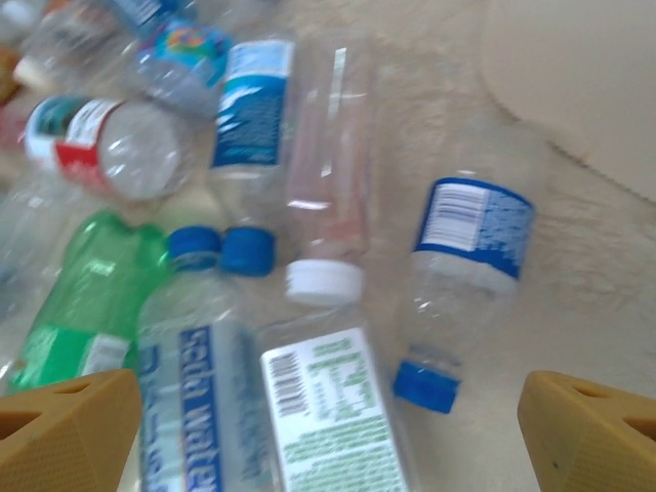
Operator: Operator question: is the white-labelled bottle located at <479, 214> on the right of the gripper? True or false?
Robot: True
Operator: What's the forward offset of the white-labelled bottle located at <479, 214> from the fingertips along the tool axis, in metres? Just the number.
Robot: 0.116
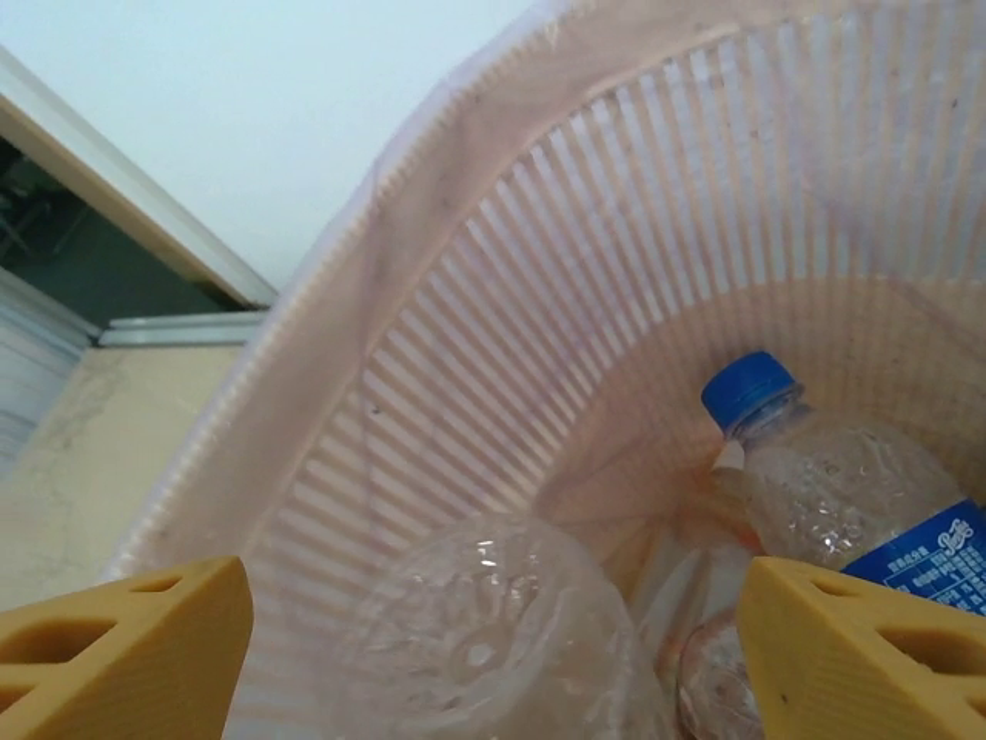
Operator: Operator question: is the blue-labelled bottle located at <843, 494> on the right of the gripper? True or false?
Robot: True
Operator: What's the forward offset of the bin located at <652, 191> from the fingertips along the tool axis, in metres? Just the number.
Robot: 0.095
